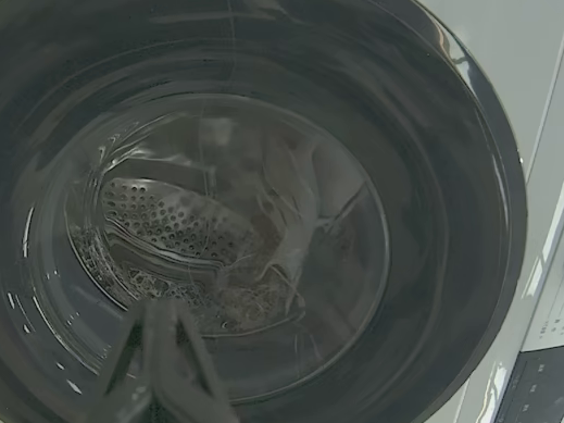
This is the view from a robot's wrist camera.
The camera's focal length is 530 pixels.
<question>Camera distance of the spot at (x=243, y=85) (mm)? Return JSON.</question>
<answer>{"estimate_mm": 378}</answer>
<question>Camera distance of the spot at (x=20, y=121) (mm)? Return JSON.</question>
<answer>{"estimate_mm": 358}</answer>
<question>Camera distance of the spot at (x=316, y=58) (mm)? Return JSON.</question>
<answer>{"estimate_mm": 365}</answer>
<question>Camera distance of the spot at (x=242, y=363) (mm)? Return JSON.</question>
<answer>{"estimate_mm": 511}</answer>
